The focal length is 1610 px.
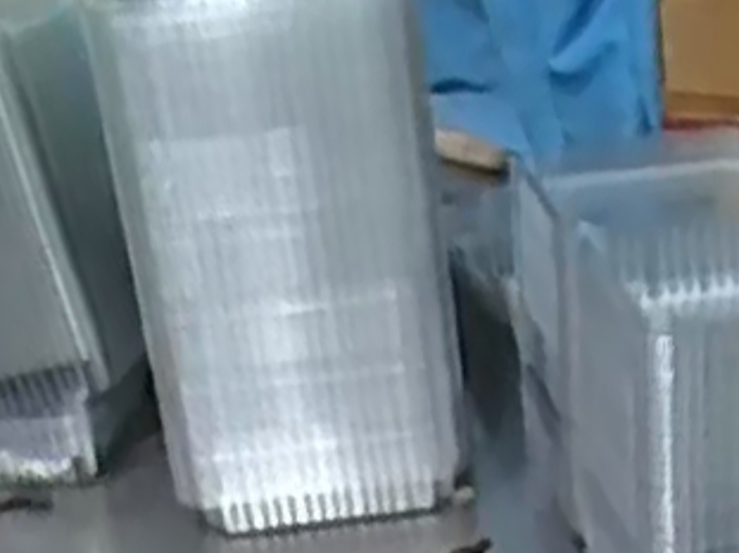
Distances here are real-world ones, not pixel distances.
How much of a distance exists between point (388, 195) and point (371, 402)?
127 millimetres

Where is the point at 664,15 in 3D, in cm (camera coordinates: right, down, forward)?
(22.8, -20.3, 123.4)

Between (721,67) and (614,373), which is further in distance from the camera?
(721,67)

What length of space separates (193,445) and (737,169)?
1.186 ft

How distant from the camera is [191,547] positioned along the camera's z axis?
103.9 cm

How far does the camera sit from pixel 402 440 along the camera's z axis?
38.26 inches

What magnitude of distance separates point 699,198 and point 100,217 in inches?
14.87

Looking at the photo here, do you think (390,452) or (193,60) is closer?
(193,60)

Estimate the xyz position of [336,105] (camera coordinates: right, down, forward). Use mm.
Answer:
(-18, -95, 897)

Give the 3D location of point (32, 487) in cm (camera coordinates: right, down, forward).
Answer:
(-22.3, 14.0, 110.5)

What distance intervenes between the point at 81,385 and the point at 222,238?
19.4 cm

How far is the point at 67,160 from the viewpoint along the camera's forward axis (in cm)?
102.5

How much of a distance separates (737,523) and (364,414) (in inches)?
11.35

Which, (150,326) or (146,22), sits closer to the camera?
(146,22)

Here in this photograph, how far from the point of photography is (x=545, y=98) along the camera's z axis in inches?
56.14

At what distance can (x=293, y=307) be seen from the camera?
36.64 inches

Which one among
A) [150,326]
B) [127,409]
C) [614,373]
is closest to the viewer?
[614,373]

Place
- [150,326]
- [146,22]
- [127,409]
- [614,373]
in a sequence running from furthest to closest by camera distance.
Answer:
[127,409] > [150,326] > [146,22] > [614,373]

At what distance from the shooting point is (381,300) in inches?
36.48

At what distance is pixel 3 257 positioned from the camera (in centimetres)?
103.6

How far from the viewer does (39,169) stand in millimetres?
1024

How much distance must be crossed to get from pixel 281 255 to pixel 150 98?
113mm

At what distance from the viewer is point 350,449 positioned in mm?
972
